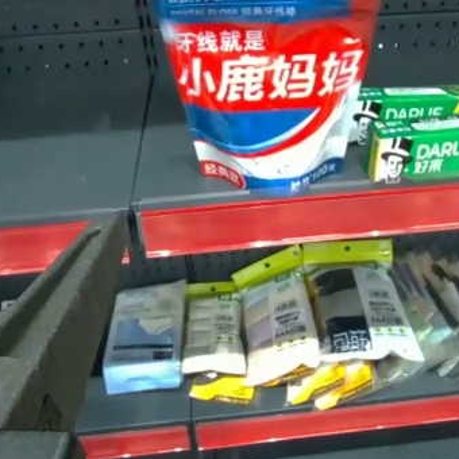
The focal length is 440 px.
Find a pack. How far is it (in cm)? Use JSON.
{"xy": [267, 56], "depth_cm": 31.1}
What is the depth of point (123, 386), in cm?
75.5
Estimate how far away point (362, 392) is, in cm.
85.7
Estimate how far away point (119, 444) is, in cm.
73.2
